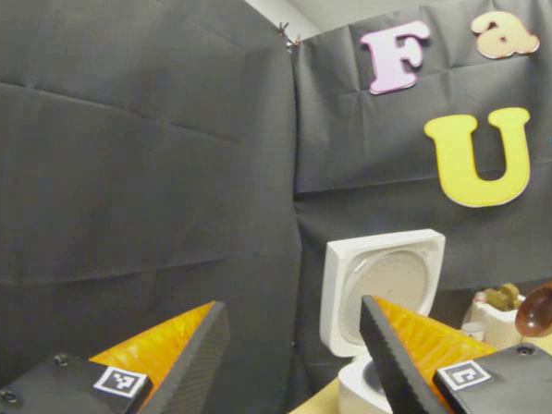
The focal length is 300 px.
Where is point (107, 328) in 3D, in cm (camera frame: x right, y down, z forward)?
(-38.2, 32.8, 54.4)

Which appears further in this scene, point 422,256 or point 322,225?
point 322,225

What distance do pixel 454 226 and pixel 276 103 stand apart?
2.945 feet

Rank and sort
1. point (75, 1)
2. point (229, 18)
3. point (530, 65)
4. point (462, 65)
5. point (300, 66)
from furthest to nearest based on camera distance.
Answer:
point (300, 66), point (229, 18), point (462, 65), point (530, 65), point (75, 1)

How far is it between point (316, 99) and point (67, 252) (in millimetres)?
1153

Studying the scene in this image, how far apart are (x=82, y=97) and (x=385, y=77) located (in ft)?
3.479

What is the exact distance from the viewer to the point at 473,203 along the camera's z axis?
0.776 m

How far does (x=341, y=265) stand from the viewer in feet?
1.442

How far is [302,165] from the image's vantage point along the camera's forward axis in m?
1.219

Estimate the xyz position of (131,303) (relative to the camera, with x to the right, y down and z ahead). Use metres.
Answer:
(-0.341, 0.269, 0.611)

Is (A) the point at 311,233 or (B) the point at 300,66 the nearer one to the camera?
(A) the point at 311,233

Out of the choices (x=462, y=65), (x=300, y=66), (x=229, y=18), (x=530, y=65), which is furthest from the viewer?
(x=300, y=66)

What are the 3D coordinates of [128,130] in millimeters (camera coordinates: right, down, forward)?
(-356, -197, 624)

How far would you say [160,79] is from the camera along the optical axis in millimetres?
696

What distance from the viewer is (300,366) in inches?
42.96

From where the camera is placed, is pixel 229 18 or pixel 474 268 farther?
pixel 229 18

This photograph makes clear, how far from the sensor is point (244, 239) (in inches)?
37.95

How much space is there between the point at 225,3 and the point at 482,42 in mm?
1042

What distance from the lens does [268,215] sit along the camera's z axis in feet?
3.573

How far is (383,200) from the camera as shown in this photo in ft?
3.231

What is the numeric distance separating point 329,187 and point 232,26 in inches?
33.03

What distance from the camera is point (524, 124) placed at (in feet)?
2.148

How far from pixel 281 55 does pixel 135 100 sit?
92.2cm
